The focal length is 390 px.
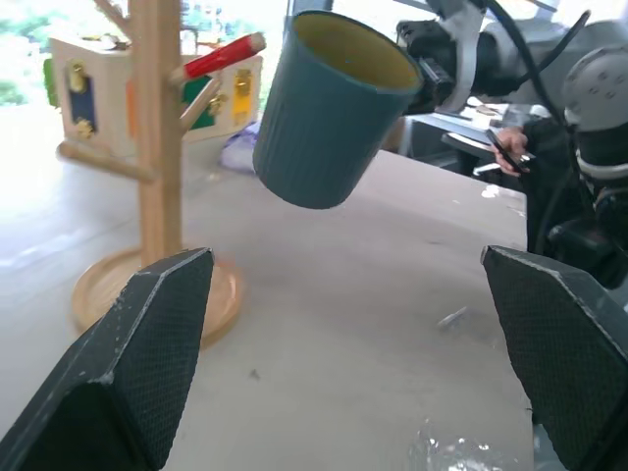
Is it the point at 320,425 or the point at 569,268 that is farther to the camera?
the point at 320,425

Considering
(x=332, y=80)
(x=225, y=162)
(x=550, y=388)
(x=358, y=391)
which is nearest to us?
(x=550, y=388)

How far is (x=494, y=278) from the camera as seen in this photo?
0.319 feet

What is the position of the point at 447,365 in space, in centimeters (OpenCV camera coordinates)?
(10.5, 10.1, 30.1)

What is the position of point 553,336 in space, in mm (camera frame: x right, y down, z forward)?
(45, 19, 73)

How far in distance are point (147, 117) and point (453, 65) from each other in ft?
0.680

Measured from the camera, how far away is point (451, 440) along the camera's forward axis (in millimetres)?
245

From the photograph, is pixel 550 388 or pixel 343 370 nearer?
pixel 550 388

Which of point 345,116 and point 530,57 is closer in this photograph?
point 345,116

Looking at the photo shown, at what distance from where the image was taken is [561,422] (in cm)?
7.0

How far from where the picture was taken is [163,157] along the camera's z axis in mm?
208

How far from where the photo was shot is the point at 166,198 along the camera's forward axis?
220mm

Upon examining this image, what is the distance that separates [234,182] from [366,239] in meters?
0.206

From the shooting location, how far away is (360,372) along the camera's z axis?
281 mm

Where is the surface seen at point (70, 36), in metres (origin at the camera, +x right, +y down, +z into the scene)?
(-0.323, -0.266, 0.505)

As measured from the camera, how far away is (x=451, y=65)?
0.271 metres

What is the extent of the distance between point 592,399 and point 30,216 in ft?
1.498

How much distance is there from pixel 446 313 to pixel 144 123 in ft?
0.963

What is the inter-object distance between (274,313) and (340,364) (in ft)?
0.228

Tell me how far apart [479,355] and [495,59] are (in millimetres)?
230

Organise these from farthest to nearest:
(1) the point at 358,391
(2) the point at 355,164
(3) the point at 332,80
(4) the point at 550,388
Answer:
(1) the point at 358,391
(2) the point at 355,164
(3) the point at 332,80
(4) the point at 550,388

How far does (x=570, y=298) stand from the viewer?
0.068 meters

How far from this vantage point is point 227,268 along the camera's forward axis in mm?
340
